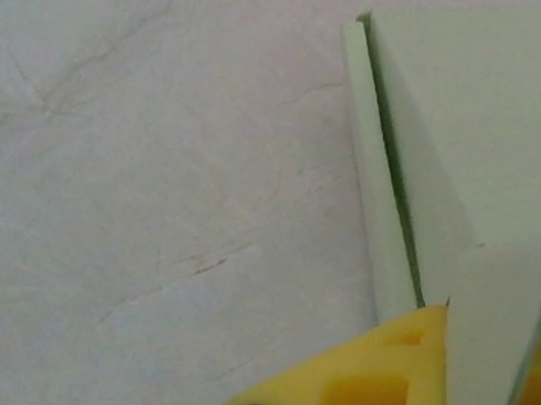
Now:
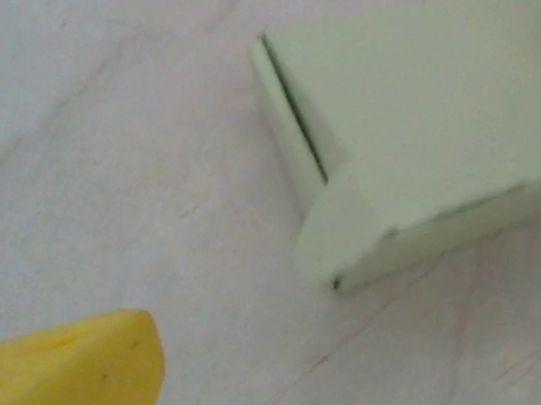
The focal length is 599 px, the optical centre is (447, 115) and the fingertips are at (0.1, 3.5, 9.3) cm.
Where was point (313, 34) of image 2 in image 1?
[437, 22]
